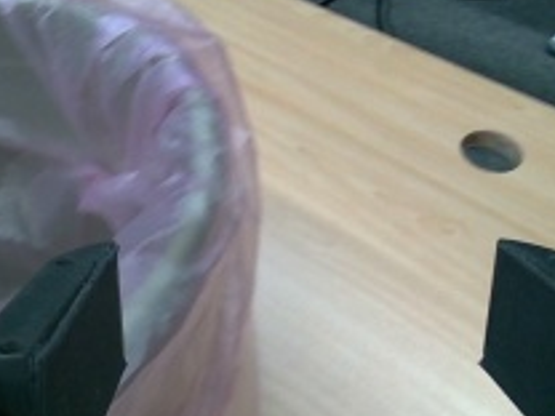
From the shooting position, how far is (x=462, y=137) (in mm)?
495

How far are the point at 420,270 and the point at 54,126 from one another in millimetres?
257

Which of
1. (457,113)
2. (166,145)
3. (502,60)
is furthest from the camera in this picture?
(502,60)

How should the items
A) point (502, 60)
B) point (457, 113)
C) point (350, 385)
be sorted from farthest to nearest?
point (502, 60) > point (457, 113) > point (350, 385)

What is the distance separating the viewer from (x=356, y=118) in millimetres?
508

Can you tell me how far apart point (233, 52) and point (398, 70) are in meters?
0.158

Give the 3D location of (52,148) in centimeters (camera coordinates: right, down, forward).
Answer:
(-11.0, -2.9, 28.0)

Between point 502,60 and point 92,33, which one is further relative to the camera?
point 502,60

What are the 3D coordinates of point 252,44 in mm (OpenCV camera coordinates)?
(-25, -160, 577)

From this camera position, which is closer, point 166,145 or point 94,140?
point 166,145

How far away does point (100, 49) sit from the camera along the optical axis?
24.0 centimetres

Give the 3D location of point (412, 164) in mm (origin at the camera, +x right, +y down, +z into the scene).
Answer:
(108, -35, 472)

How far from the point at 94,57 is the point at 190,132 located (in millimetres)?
74

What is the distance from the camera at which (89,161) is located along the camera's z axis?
0.280 m

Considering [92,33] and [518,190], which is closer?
[92,33]

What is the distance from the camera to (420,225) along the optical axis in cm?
43.1

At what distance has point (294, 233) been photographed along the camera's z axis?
0.423 m

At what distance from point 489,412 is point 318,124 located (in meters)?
0.267

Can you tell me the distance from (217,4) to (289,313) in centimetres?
38.2

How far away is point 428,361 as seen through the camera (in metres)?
0.360

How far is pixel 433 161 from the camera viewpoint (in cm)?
47.6

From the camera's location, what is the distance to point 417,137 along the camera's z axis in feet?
1.622

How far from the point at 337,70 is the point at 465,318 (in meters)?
0.272
